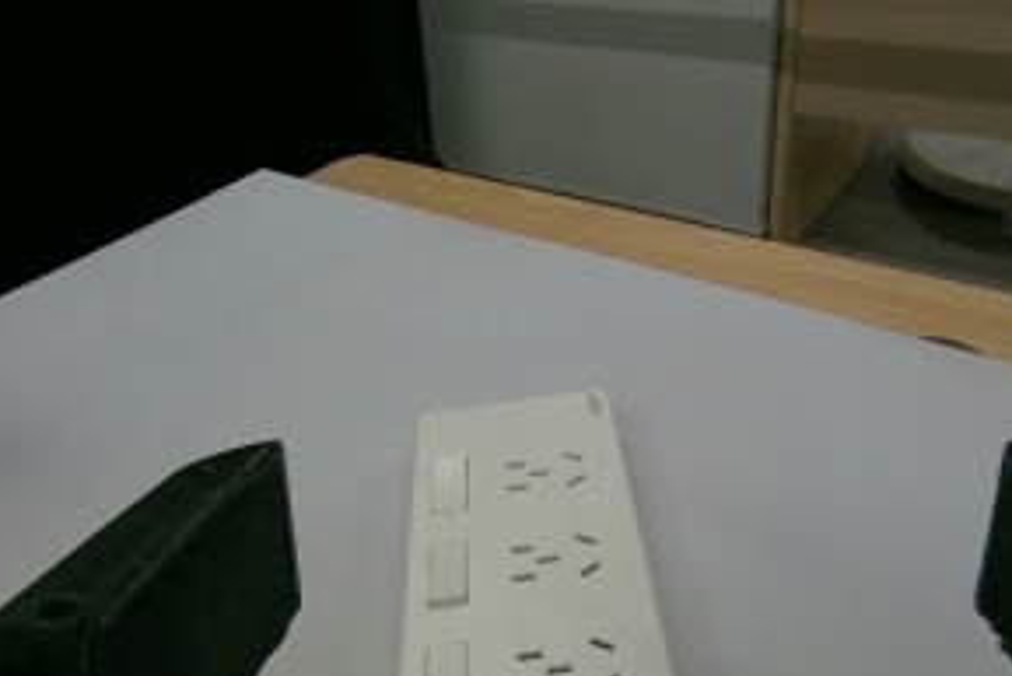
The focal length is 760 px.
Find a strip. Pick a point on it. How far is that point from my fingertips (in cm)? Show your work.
Where the fingertips would meet: pixel (626, 464), depth ≈ 11.2 cm
Strip: pixel (527, 646), depth ≈ 24.4 cm
Ahead = object depth − fingertip depth = 24.4 − 11.2 = 13.2 cm
Right of the fingertips ≈ -2.1 cm
Down from the fingertips ≈ 6.6 cm
Straight-line distance = √(ahead² + right² + down²) = √(13.2² + (-2.1)² + 6.6²) = 14.9 cm
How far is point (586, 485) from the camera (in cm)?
29.6
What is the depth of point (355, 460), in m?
0.35
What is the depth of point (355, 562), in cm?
30.9
